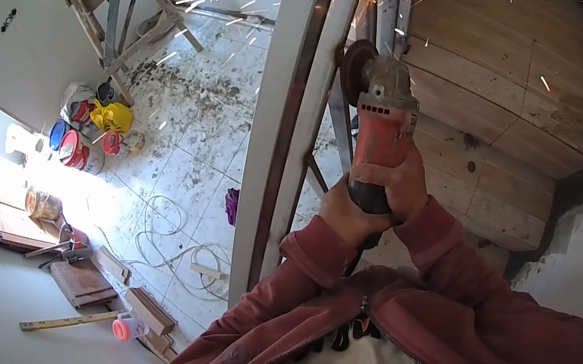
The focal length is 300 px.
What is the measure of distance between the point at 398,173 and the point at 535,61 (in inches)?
31.59

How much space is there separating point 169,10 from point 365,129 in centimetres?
232.4

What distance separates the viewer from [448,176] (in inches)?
33.21

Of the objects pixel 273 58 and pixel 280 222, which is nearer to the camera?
pixel 273 58

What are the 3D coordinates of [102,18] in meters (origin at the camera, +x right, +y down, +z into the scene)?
(-1.618, -1.247, 1.785)

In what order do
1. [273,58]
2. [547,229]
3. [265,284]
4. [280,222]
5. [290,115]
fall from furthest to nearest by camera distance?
[547,229]
[280,222]
[265,284]
[290,115]
[273,58]

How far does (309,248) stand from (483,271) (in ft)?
0.715

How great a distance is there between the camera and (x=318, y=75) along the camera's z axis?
337 millimetres

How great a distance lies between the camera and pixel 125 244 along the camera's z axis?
2.095 m

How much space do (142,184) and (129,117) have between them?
2.108 feet

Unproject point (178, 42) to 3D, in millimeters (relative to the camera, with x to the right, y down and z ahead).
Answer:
(-1146, -1313, 2515)

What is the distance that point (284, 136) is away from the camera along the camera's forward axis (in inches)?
11.60

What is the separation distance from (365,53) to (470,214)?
71.8 cm

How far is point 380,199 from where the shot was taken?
1.121 ft

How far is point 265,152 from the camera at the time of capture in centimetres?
29.2

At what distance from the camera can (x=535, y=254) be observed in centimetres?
73.2

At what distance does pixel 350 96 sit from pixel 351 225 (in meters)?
0.158

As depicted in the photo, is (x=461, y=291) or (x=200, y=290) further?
(x=200, y=290)

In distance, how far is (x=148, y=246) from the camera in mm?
2024

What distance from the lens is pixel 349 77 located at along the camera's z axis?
1.124 ft

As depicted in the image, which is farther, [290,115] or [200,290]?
[200,290]

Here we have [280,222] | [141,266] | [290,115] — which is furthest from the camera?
[141,266]

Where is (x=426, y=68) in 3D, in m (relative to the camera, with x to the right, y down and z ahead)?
(0.371, -0.312, 0.718)
